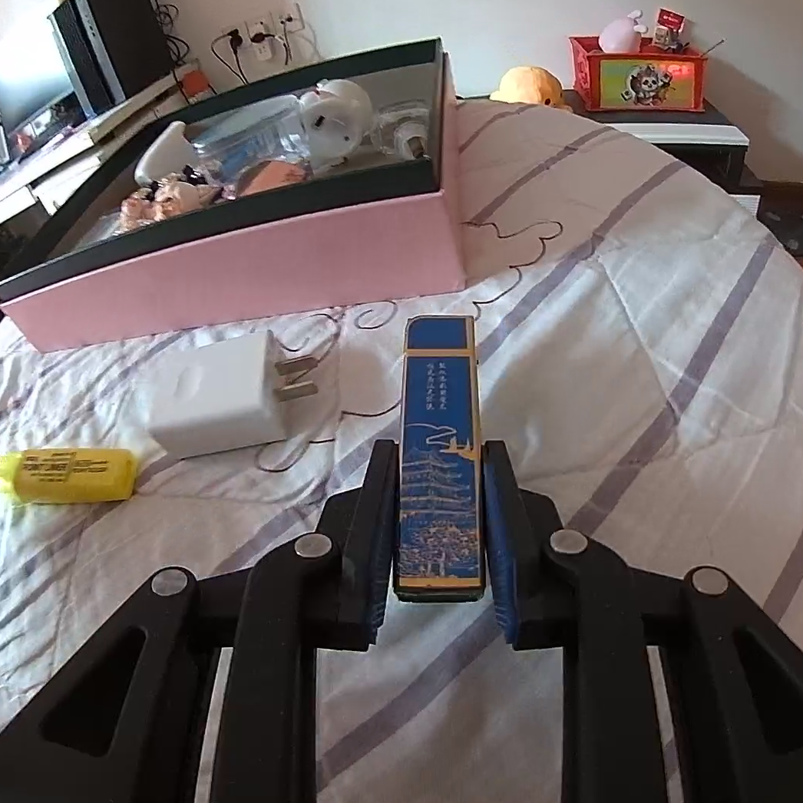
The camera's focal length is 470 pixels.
**Question:** What would you say the width of the narrow blue box at pixel (437, 563) is?
1: 3 centimeters
2: 2 centimeters
3: 4 centimeters
4: 6 centimeters
**Answer:** 2: 2 centimeters

**Question:** How far does the yellow highlighter at pixel (54, 473) lie from the point of view of this shot?
1: 14 centimeters
2: 62 centimeters
3: 7 centimeters
4: 30 centimeters
**Answer:** 1: 14 centimeters

